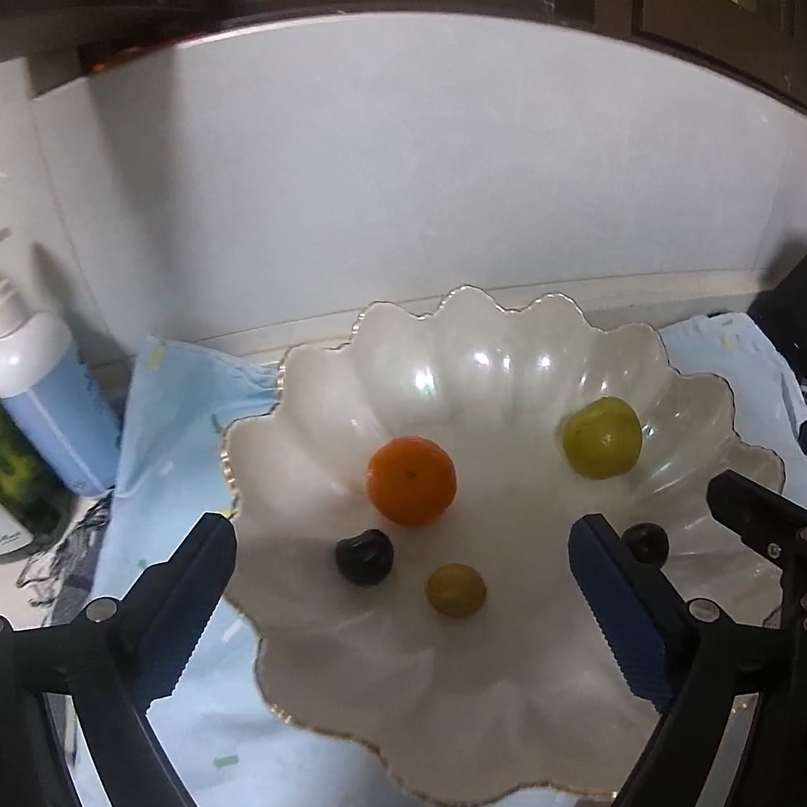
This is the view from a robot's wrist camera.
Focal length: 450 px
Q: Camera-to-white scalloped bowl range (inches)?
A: Around 11.4 in
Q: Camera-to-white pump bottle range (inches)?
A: Around 7.1 in
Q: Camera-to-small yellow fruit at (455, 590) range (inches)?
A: Around 7.4 in
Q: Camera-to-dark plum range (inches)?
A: Around 8.0 in
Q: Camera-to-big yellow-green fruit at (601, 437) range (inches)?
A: Around 9.0 in
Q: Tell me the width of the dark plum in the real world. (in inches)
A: Around 1.1 in
